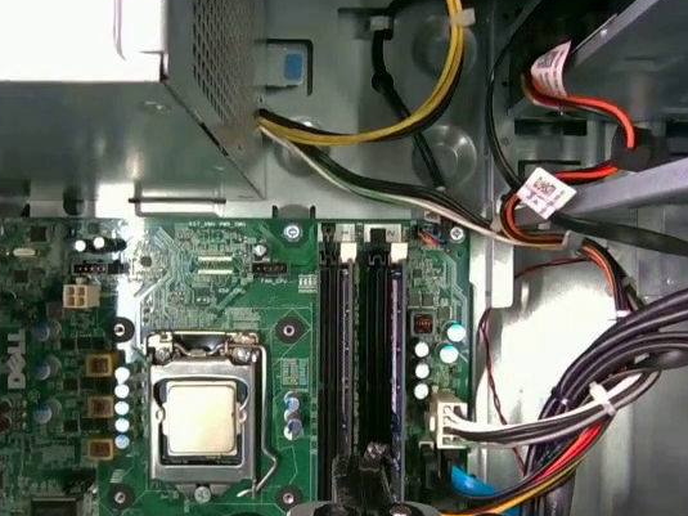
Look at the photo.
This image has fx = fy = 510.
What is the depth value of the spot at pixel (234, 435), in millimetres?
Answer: 218 mm
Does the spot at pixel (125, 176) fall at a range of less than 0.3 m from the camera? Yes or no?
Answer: yes
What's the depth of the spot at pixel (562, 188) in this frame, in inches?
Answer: 5.9 in
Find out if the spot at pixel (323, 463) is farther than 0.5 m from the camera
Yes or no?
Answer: no
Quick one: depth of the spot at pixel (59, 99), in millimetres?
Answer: 93 mm
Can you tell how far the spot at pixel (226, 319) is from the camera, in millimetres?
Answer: 224 mm
